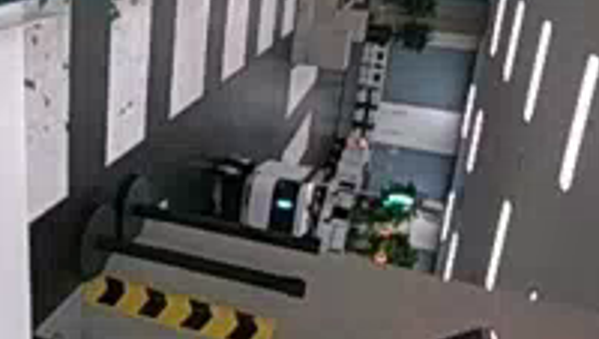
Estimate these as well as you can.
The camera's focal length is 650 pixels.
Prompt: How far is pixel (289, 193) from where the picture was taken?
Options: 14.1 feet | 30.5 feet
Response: 14.1 feet

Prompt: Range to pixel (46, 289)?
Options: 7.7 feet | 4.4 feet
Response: 7.7 feet

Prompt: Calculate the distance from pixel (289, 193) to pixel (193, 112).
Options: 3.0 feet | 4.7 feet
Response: 3.0 feet

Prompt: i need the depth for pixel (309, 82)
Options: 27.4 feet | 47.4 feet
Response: 27.4 feet

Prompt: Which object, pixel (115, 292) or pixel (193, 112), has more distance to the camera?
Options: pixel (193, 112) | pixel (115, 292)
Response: pixel (193, 112)

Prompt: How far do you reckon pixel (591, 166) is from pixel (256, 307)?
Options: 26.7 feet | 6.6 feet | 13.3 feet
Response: 13.3 feet

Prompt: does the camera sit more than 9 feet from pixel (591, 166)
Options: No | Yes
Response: Yes

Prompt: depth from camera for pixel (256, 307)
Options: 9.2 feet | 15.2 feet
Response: 9.2 feet

